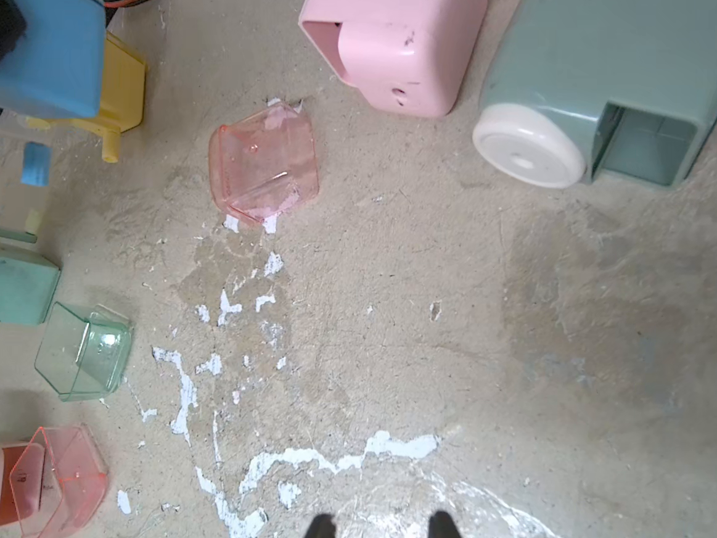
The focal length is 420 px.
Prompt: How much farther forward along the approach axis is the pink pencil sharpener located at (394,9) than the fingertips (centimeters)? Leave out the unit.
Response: 15.7

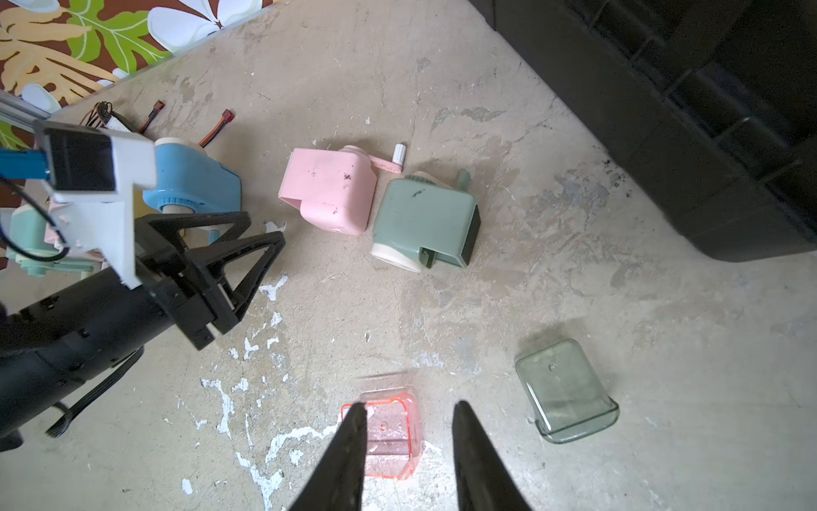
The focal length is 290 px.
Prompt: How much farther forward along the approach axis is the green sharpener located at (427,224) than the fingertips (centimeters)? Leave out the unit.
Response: 14.8

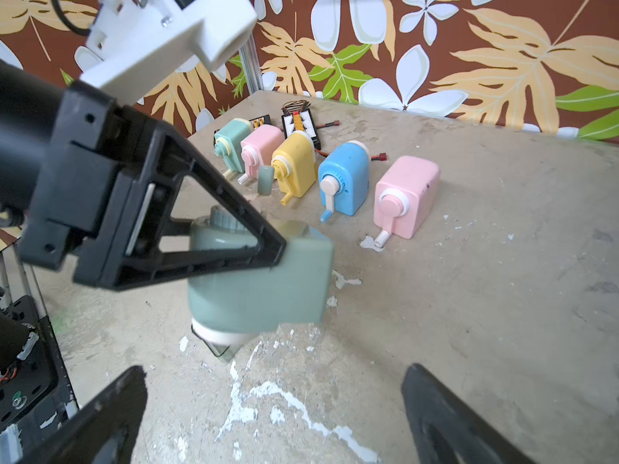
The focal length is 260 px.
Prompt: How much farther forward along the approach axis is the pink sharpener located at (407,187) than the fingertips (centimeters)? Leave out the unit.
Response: 23.1

